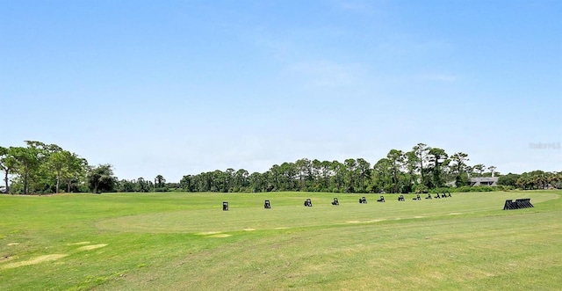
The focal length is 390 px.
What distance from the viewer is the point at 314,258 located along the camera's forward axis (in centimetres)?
1435

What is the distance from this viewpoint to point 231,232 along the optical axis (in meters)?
24.5

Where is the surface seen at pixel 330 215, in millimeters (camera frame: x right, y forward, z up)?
(4602, 35906, -6516)

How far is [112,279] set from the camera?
1351 cm

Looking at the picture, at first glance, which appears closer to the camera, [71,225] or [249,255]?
[249,255]

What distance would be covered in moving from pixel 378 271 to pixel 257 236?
1034 cm

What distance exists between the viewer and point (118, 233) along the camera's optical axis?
25.8m

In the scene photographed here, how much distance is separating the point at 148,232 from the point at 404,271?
61.5 ft

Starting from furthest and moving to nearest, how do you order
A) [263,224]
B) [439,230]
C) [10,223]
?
[10,223], [263,224], [439,230]

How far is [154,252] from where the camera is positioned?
18.1m

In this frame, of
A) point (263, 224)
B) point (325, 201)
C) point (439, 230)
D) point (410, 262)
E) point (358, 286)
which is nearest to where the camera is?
point (358, 286)

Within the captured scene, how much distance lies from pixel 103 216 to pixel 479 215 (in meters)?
35.4

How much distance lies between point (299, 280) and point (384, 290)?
8.25ft

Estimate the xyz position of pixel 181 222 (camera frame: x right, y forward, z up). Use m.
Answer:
(-8.28, 32.16, -6.42)

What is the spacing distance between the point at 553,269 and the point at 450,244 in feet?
14.8

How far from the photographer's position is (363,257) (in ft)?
46.7

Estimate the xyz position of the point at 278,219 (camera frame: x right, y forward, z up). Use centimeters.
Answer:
(-19, 3344, -637)

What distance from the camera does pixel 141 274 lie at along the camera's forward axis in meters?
13.8

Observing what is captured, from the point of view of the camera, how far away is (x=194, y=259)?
1580 centimetres

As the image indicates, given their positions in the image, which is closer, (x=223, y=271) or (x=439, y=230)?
(x=223, y=271)

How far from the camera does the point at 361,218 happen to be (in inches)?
1261

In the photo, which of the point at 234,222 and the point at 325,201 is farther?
the point at 325,201

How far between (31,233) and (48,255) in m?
10.4
